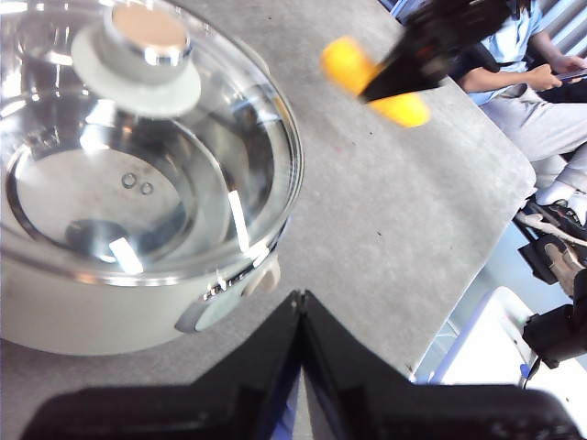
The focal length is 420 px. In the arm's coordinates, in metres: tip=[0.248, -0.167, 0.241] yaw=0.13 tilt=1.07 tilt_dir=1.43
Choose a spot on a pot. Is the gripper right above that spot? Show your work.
Pot: pixel (100, 312)
Where the gripper would land: (161, 435)
Offset right in the image: about -0.060 m
Offset up in the image: about 0.038 m
Image right, in the arm's axes = (cos(yaw), sin(yaw)) = (cos(0.13), sin(0.13)) = (0.992, 0.130)
Image up, in the arm's axes = (-sin(yaw), cos(yaw)) = (-0.130, 0.992)
Move = offset right * image right + offset up * image up = -0.060 * (0.992, 0.130) + 0.038 * (-0.130, 0.992) = (-0.064, 0.030) m
New position = tip + move = (0.248, -0.167) + (-0.064, 0.030) = (0.184, -0.137) m
Distance to move = sqrt((-0.064)^2 + 0.030^2) = 0.071 m
Lined up (within 0.02 m)? 0.071 >= 0.02, so no
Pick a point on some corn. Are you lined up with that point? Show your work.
Corn: pixel (353, 69)
Where the gripper would land: (161, 435)
Offset right in the image: about 0.098 m
Offset up in the image: about 0.312 m
Image right, in the arm's axes = (cos(yaw), sin(yaw)) = (cos(0.13), sin(0.13)) = (0.992, 0.130)
Image up, in the arm's axes = (-sin(yaw), cos(yaw)) = (-0.130, 0.992)
Move = offset right * image right + offset up * image up = 0.098 * (0.992, 0.130) + 0.312 * (-0.130, 0.992) = (0.057, 0.322) m
New position = tip + move = (0.248, -0.167) + (0.057, 0.322) = (0.305, 0.155) m
Distance to move = sqrt(0.057^2 + 0.322^2) = 0.327 m
Lined up (within 0.02 m)? 0.327 >= 0.02, so no
